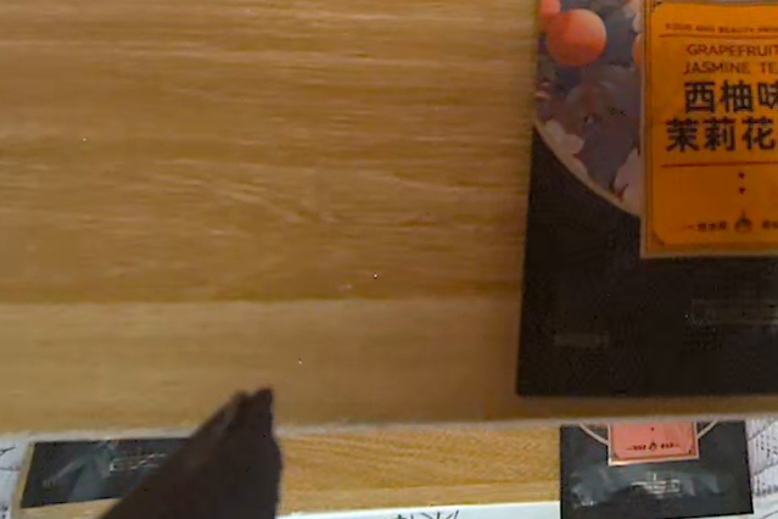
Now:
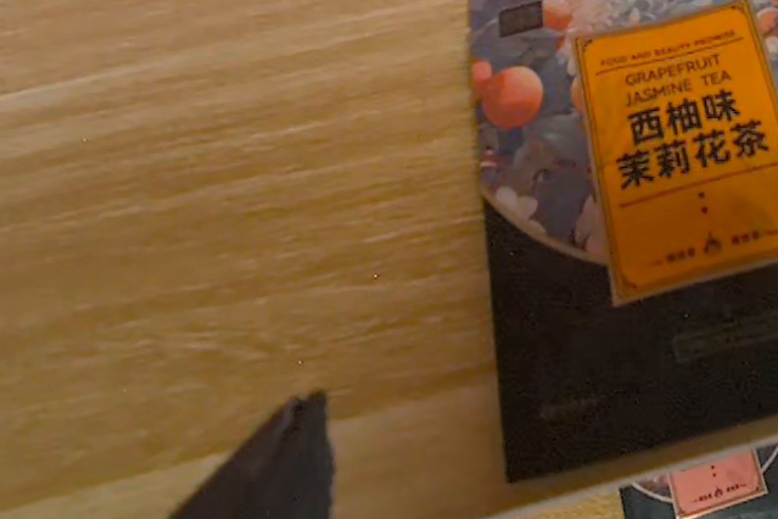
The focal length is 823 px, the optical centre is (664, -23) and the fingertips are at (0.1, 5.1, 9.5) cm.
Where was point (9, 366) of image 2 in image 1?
[64, 172]
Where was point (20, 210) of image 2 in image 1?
[92, 28]
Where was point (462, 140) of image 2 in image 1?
[520, 66]
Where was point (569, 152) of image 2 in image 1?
[621, 103]
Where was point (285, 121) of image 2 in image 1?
[354, 6]
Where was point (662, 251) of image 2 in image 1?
[695, 218]
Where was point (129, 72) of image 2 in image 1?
out of view
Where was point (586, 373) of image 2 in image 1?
[603, 312]
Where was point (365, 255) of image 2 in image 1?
[412, 151]
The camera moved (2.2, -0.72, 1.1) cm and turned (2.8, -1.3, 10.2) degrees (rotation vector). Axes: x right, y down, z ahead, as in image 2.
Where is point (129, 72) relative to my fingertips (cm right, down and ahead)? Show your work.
Same point in image 1: out of view, so can't triangulate
Depth: about 17.3 cm
Right of the camera = (x - centre x) * depth / focal length = (129 - 664) * 17.3 / 823 = -11.2 cm
Down from the camera = (y - centre y) * depth / focal length = (72 - (-23)) * 17.3 / 823 = 2.0 cm
Offset = (right, down, depth) - fingertips = (-11.2, 2.0, 17.3) - (0.1, 5.1, 9.5) = (-11.3, -3.1, 7.8) cm
If I closed now, would that point be between the fingertips? no
